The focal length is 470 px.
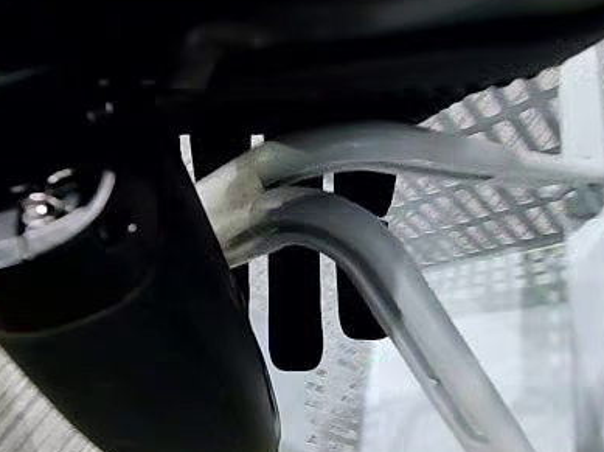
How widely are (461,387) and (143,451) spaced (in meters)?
0.065

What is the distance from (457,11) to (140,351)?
5.5cm

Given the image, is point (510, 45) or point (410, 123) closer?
point (510, 45)

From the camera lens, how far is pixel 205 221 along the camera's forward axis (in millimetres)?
64

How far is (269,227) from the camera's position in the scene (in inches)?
3.53

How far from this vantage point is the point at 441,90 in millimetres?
70

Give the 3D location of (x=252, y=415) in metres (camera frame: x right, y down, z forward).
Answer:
(-0.008, 0.032, 0.076)

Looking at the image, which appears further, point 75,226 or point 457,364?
point 457,364

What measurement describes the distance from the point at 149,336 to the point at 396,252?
0.177 feet

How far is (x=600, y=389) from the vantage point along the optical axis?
18.1cm

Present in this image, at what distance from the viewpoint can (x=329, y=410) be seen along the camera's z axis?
1.177 feet

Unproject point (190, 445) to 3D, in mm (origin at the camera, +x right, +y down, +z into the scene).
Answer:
(-18, 36, 71)

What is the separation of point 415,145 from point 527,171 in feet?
0.300

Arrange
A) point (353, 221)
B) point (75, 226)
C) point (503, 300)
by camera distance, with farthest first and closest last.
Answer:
point (503, 300), point (353, 221), point (75, 226)

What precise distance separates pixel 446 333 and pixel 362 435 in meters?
0.312

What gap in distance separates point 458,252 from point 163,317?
34.7cm

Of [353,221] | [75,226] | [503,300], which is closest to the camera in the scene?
[75,226]

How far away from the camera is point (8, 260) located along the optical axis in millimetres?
49

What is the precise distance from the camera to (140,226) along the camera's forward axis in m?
0.053

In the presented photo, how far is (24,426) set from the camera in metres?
1.118

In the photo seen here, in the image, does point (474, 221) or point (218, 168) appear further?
point (474, 221)

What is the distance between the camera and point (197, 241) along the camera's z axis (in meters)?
0.061

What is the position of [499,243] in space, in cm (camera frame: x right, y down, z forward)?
(14.9, 1.4, 37.5)
